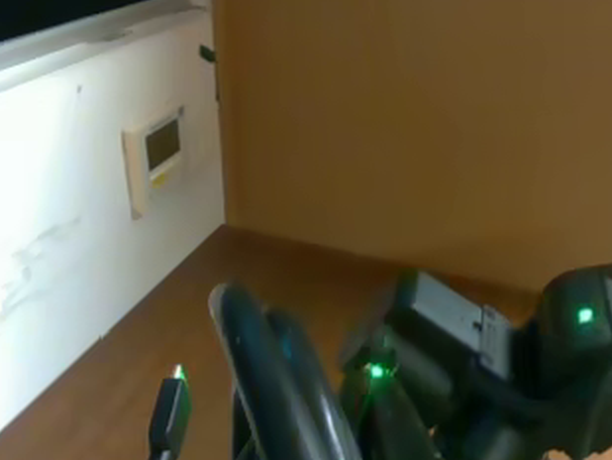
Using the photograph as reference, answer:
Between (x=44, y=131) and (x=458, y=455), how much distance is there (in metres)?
0.566

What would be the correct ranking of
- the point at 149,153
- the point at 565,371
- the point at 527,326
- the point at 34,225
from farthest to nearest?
the point at 149,153
the point at 34,225
the point at 527,326
the point at 565,371

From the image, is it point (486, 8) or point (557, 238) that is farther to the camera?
point (557, 238)

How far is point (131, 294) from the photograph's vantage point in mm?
941

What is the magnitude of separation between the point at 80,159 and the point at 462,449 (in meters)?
0.591

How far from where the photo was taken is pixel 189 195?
3.374 feet

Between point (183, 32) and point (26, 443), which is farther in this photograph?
point (183, 32)

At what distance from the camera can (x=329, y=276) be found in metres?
1.015

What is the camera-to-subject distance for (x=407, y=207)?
1001 mm

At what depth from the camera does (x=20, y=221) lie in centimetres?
71.5

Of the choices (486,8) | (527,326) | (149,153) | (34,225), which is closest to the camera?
(527,326)

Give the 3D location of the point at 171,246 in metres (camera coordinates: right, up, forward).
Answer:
(-0.204, -0.024, 1.011)

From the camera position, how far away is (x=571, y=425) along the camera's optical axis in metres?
0.304

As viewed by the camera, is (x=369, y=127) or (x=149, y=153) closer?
(x=149, y=153)

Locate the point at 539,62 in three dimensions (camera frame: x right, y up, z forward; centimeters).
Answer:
(31.1, 22.2, 82.0)

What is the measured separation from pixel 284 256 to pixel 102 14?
1.502 feet

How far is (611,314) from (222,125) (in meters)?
0.852

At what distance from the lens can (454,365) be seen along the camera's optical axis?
1.107 feet

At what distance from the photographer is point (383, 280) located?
3.310 ft

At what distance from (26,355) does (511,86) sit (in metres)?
0.691

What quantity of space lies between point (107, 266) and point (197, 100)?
28.8 cm

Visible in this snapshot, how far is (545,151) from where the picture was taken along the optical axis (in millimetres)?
871

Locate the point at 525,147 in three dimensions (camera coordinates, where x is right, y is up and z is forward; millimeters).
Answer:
(311, 116, 881)
